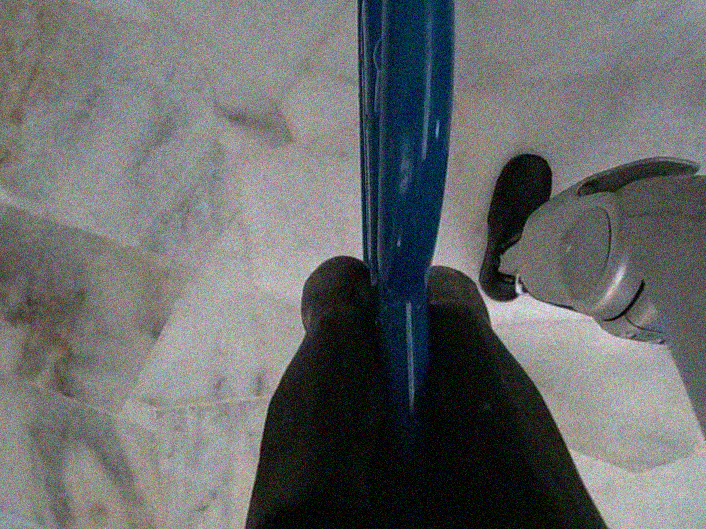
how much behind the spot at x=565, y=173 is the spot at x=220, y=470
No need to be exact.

Approximately 20 cm

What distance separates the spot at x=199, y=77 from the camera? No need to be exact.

Approximately 61 cm

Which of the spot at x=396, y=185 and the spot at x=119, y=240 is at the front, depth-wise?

The spot at x=396, y=185

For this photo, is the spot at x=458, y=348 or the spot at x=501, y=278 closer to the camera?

The spot at x=458, y=348

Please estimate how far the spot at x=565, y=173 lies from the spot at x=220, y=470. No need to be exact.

Approximately 72 cm

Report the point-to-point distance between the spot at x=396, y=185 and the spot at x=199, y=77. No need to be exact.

Approximately 64 cm

